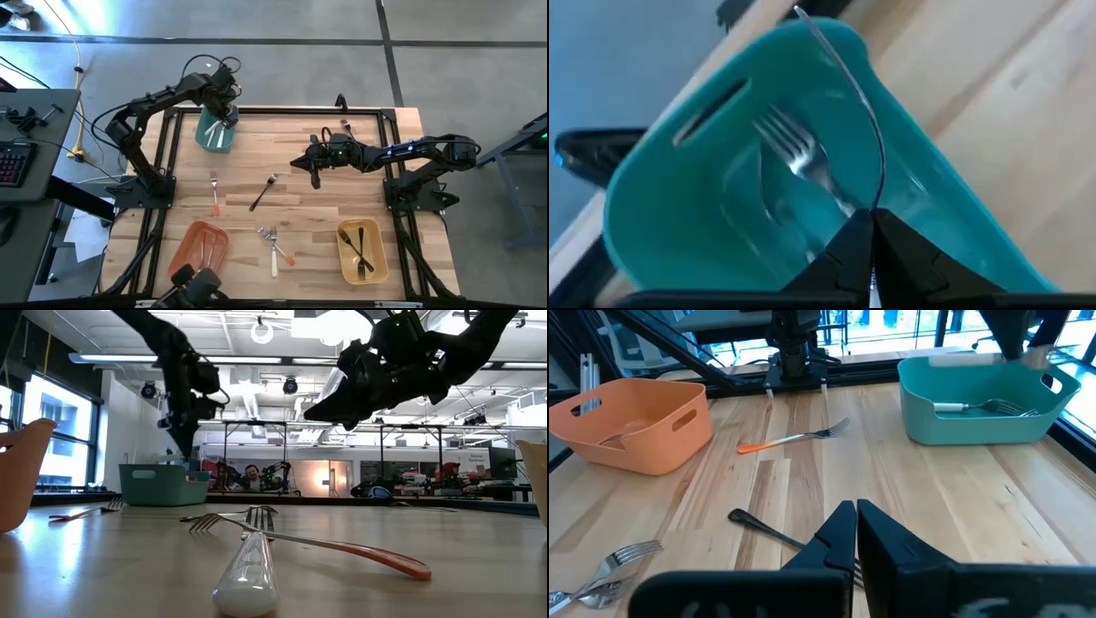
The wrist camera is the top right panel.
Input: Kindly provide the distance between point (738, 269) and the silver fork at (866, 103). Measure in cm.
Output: 12.3 cm
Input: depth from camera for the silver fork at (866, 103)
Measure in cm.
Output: 19.0 cm
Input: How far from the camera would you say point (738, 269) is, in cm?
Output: 20.0 cm
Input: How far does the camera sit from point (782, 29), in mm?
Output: 138 mm
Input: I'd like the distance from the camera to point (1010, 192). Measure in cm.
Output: 20.2 cm
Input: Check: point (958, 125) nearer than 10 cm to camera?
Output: No
